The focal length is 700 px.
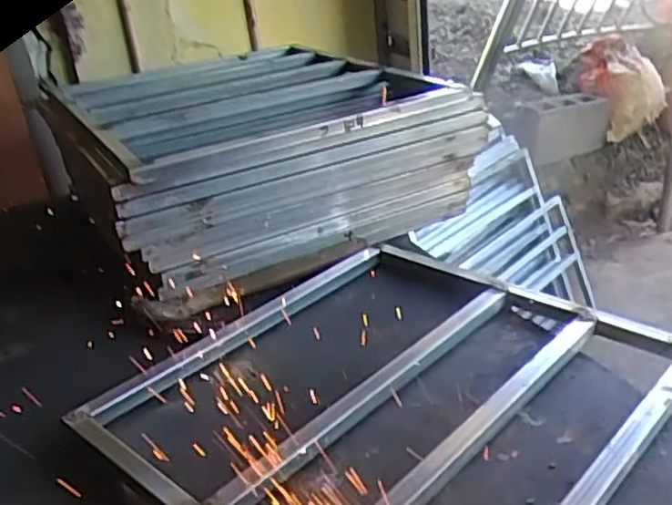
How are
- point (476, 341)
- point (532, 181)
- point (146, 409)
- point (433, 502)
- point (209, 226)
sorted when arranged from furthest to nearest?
point (532, 181) → point (209, 226) → point (476, 341) → point (146, 409) → point (433, 502)

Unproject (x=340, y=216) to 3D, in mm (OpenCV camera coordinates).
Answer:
(6, -50, 983)

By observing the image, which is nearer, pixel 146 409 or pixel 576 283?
pixel 146 409

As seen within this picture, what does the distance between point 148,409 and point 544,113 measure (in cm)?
212.7

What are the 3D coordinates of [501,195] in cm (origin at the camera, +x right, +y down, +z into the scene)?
(48.1, -16.6, 204.3)

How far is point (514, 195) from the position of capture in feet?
6.78

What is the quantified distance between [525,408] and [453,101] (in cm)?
46.3

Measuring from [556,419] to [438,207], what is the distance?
0.47 meters

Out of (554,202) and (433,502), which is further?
(554,202)

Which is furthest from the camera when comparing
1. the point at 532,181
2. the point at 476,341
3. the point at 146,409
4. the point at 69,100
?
the point at 532,181

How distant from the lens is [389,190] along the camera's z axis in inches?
39.43

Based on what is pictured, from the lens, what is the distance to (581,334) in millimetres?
762

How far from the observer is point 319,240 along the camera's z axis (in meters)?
0.97

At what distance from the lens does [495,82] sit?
8.930ft

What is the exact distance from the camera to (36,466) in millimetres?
641

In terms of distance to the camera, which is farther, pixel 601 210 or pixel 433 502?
pixel 601 210

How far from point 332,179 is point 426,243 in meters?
0.95

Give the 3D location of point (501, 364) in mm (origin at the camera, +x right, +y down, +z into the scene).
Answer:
(179, 121, 759)

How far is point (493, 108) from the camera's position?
2731mm

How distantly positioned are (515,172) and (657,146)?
97.7 centimetres

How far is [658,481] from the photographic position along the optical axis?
1.930 feet

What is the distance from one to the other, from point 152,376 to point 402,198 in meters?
0.46

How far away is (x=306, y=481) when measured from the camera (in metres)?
0.61
